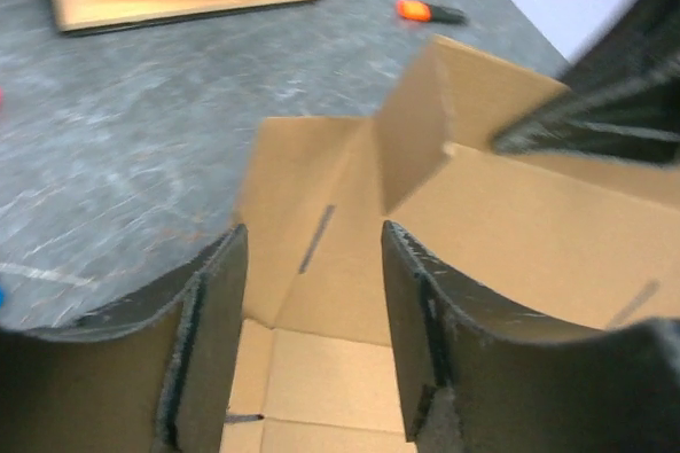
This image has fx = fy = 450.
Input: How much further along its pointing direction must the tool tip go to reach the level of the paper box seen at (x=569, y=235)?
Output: about 2.7 in
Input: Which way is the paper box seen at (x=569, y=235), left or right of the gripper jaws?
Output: right
